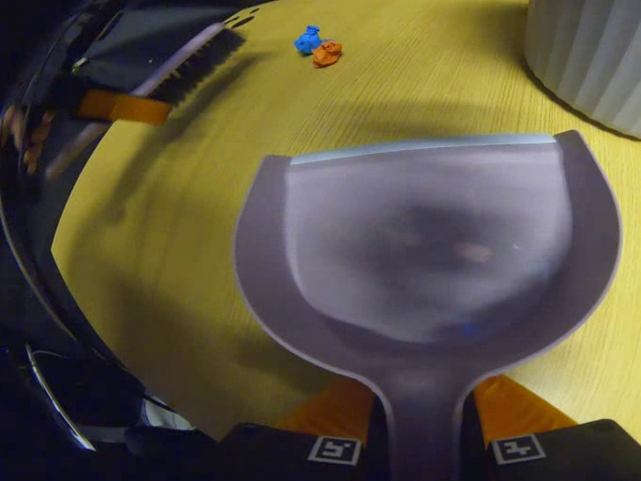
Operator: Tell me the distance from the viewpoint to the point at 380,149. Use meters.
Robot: 0.165 meters.
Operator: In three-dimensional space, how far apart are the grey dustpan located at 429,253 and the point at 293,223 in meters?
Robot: 0.083 meters.
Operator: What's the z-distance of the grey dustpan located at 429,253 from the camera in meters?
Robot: 0.149 meters.
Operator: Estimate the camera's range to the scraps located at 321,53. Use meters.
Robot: 0.247 meters.
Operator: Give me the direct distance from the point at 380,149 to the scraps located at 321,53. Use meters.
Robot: 0.174 meters.
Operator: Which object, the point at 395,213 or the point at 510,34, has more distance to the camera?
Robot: The point at 510,34.
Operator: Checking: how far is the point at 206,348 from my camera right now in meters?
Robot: 0.202 meters.
